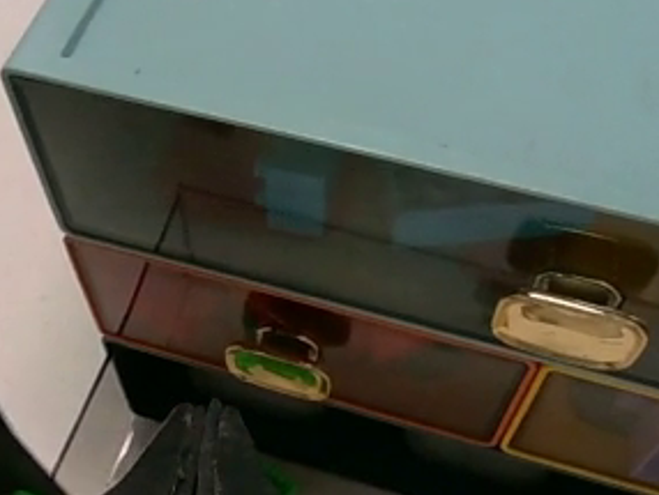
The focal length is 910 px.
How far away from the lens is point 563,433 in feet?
1.05

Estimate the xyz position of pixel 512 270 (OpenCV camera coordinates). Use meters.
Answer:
(0.050, 0.007, 0.253)

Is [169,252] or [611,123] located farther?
[169,252]

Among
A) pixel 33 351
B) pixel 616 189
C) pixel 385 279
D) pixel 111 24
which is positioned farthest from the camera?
pixel 33 351

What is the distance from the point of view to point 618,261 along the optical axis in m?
0.24

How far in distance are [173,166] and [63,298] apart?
0.24 metres

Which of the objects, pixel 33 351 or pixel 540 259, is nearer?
pixel 540 259

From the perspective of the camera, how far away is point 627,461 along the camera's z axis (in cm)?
32.4

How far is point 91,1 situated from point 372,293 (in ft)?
0.39

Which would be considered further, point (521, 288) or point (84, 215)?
point (84, 215)

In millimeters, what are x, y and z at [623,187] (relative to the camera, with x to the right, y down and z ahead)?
(70, -14, 227)

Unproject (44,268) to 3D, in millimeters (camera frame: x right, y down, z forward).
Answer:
(-155, 11, 481)

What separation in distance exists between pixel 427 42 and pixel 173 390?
0.23 m

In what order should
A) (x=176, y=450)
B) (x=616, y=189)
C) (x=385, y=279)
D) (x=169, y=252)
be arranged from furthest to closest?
(x=169, y=252)
(x=385, y=279)
(x=616, y=189)
(x=176, y=450)

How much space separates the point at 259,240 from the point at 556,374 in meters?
0.10

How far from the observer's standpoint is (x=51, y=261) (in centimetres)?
48.4

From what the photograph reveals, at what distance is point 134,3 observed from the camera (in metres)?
0.26

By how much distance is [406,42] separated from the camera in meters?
0.25

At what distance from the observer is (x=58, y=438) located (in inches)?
16.75

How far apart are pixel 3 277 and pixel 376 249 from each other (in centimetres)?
28.7

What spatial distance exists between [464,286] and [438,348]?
0.127ft

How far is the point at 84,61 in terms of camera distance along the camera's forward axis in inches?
9.56

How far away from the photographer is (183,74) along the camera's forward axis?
241mm
